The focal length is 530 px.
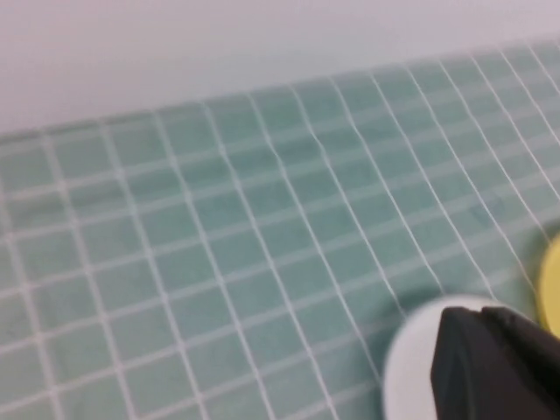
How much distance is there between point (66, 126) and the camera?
528 mm

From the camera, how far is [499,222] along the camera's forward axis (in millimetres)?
576

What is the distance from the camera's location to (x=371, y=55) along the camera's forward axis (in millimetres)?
619

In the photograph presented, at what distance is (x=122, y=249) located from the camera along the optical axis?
47.7 centimetres

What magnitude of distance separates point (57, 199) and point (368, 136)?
33.6 centimetres

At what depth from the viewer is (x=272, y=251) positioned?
511 millimetres

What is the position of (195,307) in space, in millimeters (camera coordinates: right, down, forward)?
(-69, 80, 468)

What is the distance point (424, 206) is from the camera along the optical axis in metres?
0.569

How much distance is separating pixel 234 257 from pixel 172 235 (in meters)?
0.062

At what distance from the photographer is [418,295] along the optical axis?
20.17 inches

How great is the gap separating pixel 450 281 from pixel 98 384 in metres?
0.336

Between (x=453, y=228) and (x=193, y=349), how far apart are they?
298 mm

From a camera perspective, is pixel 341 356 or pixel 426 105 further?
pixel 426 105

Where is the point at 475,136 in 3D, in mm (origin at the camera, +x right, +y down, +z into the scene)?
(240, -97, 636)

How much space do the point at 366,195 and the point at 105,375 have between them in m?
0.309

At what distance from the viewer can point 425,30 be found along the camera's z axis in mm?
618

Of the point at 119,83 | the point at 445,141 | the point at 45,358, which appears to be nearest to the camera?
the point at 45,358

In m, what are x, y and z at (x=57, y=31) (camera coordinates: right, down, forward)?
(-0.180, -0.154, 0.443)

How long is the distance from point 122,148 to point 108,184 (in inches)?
1.77

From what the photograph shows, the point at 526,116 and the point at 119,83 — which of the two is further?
the point at 526,116

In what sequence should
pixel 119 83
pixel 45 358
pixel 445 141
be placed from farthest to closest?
pixel 445 141
pixel 119 83
pixel 45 358

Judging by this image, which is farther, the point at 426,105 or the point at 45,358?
the point at 426,105

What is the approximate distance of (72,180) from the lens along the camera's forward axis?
499mm
